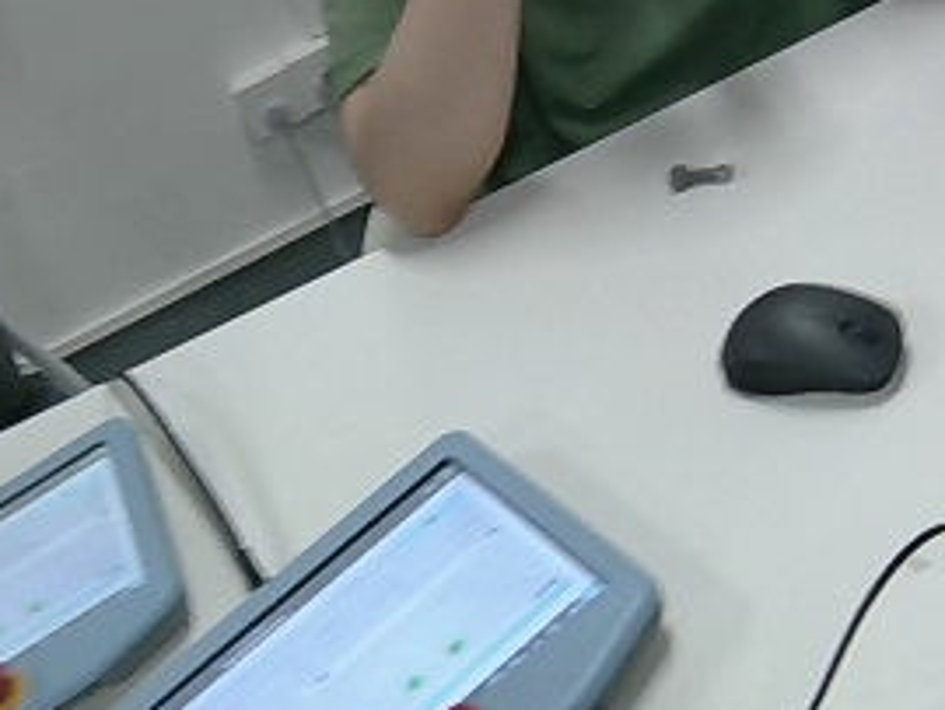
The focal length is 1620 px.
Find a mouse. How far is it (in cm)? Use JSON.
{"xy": [806, 337], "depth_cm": 88.6}
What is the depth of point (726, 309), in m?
0.977
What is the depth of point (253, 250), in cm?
258.1
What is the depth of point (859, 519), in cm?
82.1
